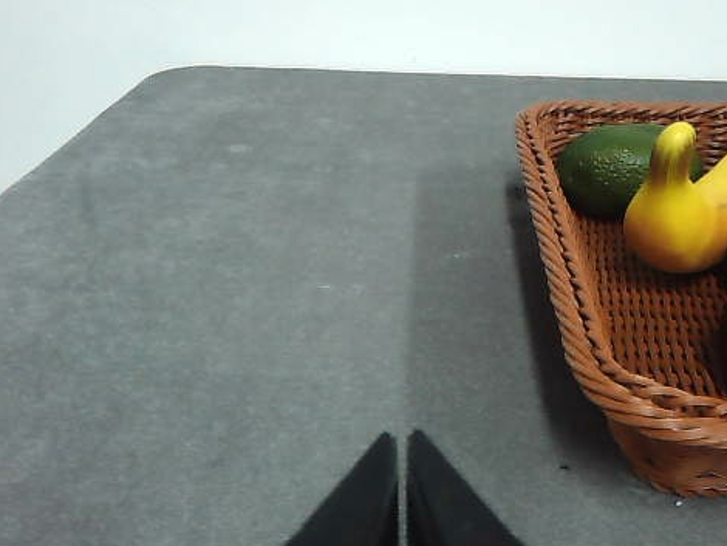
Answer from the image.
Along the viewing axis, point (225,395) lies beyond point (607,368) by 8.4 cm.
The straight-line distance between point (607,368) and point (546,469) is 6.4 cm.
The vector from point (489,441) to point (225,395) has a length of 11.5 cm.
